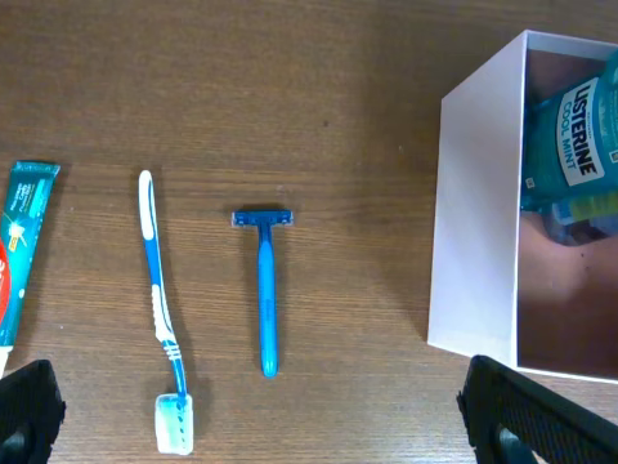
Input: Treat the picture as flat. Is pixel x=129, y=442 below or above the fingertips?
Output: Below
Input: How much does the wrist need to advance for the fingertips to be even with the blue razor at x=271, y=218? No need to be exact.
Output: 20 centimetres
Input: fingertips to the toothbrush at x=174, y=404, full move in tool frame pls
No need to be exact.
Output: 6 centimetres to the left, 15 centimetres down, 12 centimetres forward
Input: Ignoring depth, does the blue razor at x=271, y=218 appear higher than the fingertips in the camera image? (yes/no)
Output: Yes
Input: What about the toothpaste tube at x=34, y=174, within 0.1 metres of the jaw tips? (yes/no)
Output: No
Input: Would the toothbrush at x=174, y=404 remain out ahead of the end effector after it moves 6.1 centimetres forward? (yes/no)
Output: Yes
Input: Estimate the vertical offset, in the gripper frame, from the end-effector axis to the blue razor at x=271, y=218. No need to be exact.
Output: 5 centimetres down
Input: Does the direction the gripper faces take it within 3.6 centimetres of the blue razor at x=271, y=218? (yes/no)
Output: No
